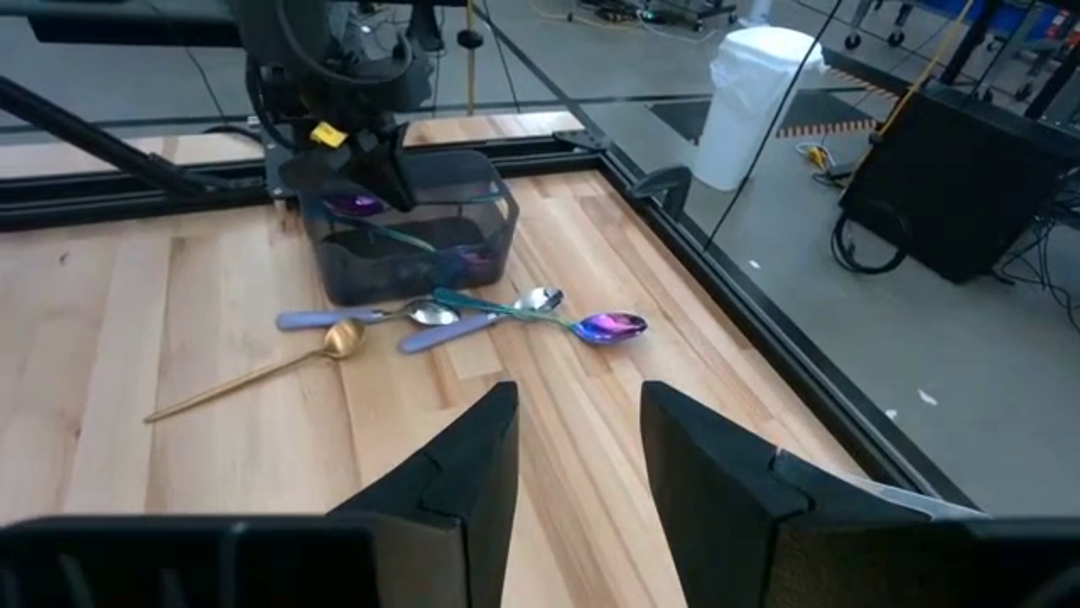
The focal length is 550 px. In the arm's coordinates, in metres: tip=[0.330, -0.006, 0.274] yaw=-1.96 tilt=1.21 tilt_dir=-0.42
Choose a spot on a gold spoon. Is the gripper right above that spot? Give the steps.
Gold spoon: at (253, 379)
Going straight down, the gripper lands: below the image
Offset right in the image ≈ -0.220 m
Offset up in the image ≈ 0.230 m
Image right, in the arm's axes = (cos(yaw), sin(yaw)) = (cos(-1.96), sin(-1.96)) = (-0.379, -0.925)
Image up, in the arm's axes = (-sin(yaw), cos(yaw)) = (0.925, -0.379)
Move = offset right × image right + offset up × image up = -0.220 × (-0.379, -0.925) + 0.230 × (0.925, -0.379) = (0.296, 0.116) m
Goal = tip + move = (0.330, -0.006) + (0.296, 0.116) = (0.626, 0.110) m
Length of the move = √(0.296² + 0.116²) = 0.318 m
Lined up (within 0.02 m)? 0.318 ≥ 0.02, so no
